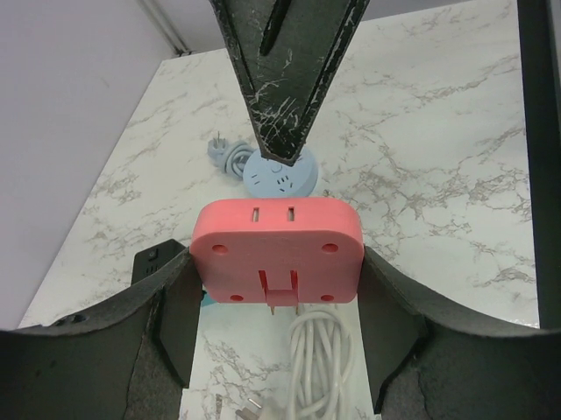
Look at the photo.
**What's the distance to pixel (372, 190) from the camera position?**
Roughly 43 centimeters from the viewpoint.

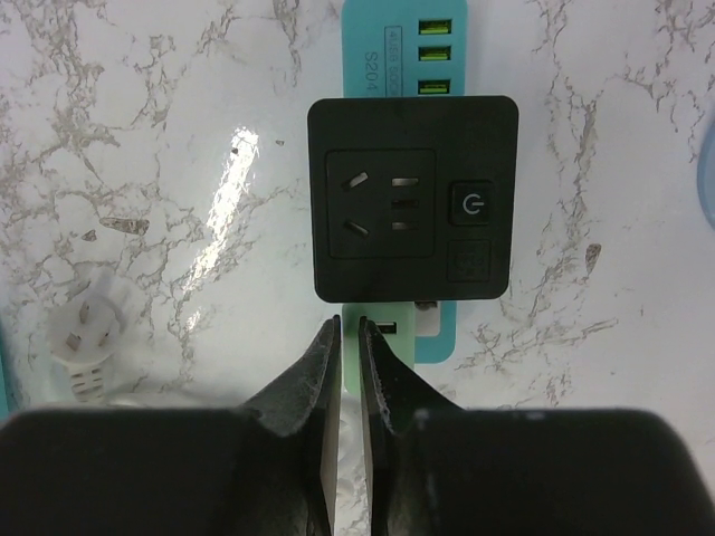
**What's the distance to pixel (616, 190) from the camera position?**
Roughly 21 centimeters from the viewpoint.

